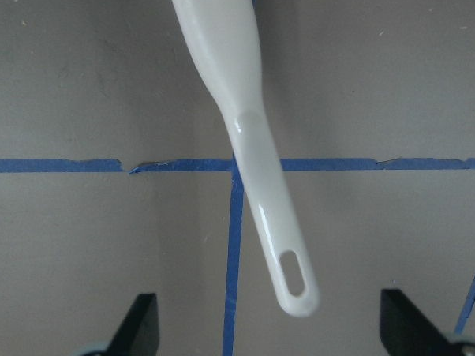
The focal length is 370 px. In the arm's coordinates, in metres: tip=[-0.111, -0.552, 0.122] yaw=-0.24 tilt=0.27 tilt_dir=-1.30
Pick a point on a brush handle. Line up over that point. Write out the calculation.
Brush handle: at (214, 8)
Going straight down, the gripper lands at: (233, 190)
Offset right in the image ~ -0.012 m
Offset up in the image ~ 0.123 m
Image right, in the arm's axes = (cos(yaw), sin(yaw)) = (cos(-0.24), sin(-0.24)) = (0.971, -0.238)
Image up, in the arm's axes = (-sin(yaw), cos(yaw)) = (0.238, 0.971)
Move = offset right * image right + offset up * image up = -0.012 * (0.971, -0.238) + 0.123 * (0.238, 0.971) = (0.018, 0.122) m
New position = tip + move = (-0.111, -0.552) + (0.018, 0.122) = (-0.093, -0.430) m
Length of the move = sqrt(0.018**2 + 0.122**2) = 0.123 m
Lined up to begin with (within 0.02 m)? 0.123 >= 0.02, so no
